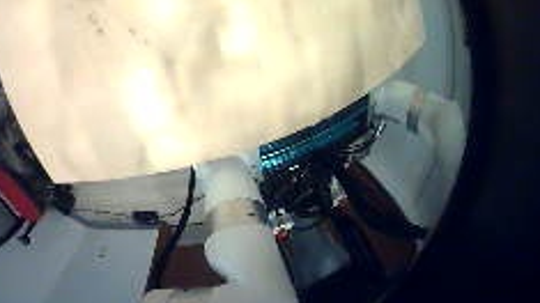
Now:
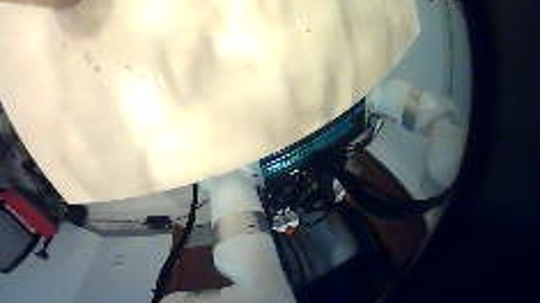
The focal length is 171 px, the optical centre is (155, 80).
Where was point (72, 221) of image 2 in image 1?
[58, 208]
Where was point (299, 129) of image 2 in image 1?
[304, 117]
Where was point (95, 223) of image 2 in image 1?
[81, 213]
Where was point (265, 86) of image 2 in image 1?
[272, 64]
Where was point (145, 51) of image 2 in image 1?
[153, 16]
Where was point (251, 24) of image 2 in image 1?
out of view
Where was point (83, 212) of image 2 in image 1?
[71, 199]
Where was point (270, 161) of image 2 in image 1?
[269, 153]
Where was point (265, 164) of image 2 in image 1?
[264, 154]
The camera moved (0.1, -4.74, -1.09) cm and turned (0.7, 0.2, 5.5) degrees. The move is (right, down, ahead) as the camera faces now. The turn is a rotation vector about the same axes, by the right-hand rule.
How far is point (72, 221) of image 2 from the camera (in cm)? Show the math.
Match in image 1: (58, 208)
Lens distortion: too large to triangulate
Estimated depth ≈ 135.5 cm
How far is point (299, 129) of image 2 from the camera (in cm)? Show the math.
Match in image 1: (304, 117)
Lens distortion: too large to triangulate
Estimated depth ≈ 24.8 cm
